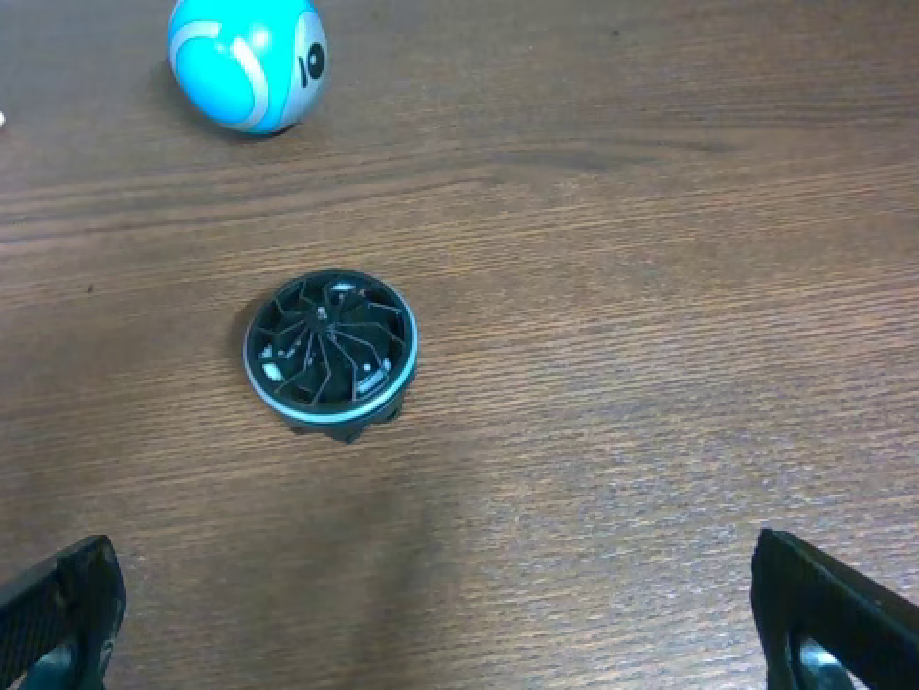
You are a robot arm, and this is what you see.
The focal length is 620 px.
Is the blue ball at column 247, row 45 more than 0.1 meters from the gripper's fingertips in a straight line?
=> yes
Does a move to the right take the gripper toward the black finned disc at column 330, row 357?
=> no
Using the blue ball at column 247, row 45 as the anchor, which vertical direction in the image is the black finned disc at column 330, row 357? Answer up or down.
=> down
